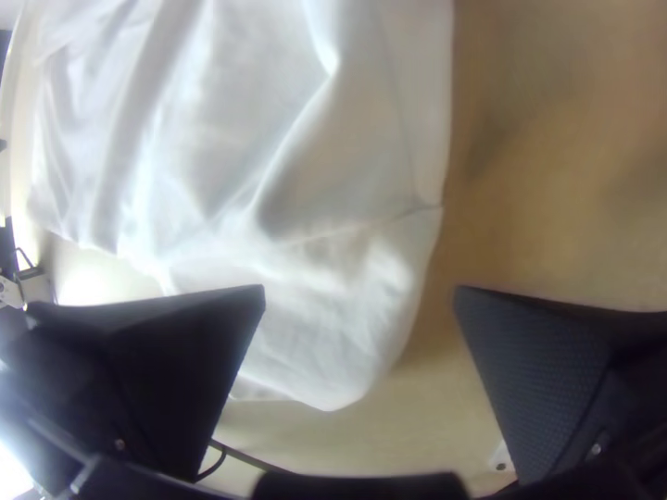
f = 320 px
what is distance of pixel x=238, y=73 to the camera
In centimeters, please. Around 16.0cm.
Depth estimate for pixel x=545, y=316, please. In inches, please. Around 2.3in.
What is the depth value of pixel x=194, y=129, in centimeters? Around 17.9cm.
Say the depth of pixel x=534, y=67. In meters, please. Around 0.108m.
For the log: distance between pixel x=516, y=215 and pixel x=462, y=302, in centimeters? Around 6.0cm.
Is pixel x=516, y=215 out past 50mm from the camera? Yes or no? Yes.
